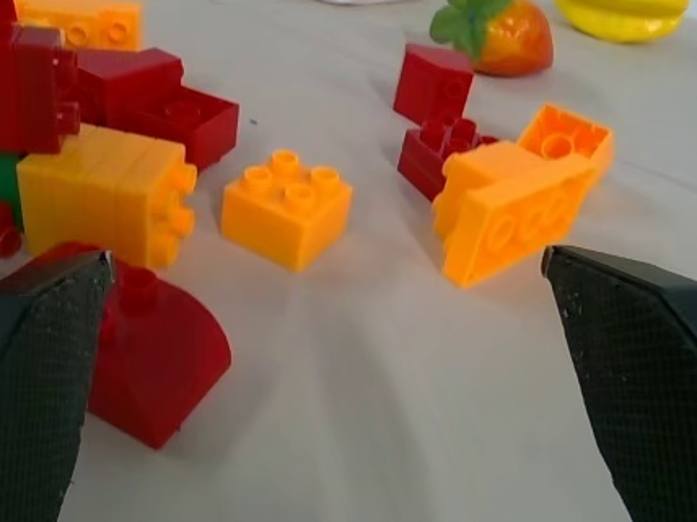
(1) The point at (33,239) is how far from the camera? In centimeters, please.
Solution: 18 cm or so.
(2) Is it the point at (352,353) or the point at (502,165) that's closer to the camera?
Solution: Looks like the point at (352,353).
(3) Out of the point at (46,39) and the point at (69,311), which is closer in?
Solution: Looks like the point at (69,311).
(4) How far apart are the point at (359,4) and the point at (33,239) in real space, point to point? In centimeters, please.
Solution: They're about 34 cm apart.
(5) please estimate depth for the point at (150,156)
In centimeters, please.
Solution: Its depth is about 18 cm.
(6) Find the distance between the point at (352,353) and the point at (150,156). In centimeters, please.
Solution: About 8 cm apart.
